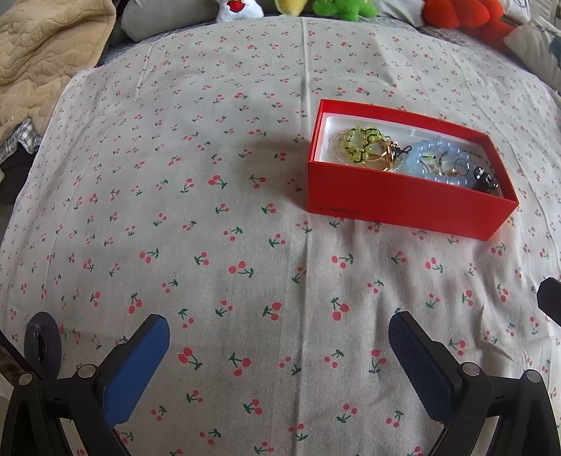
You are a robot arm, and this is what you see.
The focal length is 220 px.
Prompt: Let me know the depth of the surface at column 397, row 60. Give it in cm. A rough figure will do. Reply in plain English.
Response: The surface at column 397, row 60 has a depth from the camera of 33 cm.

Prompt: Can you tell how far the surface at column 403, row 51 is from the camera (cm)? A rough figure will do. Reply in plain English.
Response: Seen from the camera, the surface at column 403, row 51 lies at a depth of 34 cm.

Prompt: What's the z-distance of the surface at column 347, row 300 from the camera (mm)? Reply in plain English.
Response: From where the picture was taken, the surface at column 347, row 300 is about 176 mm away.

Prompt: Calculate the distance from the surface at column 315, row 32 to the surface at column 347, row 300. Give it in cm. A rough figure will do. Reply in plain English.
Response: The surface at column 347, row 300 lies at a distance from the surface at column 315, row 32 of about 45 cm.

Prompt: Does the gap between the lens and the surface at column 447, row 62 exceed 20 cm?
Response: yes

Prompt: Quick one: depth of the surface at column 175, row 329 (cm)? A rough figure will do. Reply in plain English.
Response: The distance between the lens and the surface at column 175, row 329 is 17 cm.

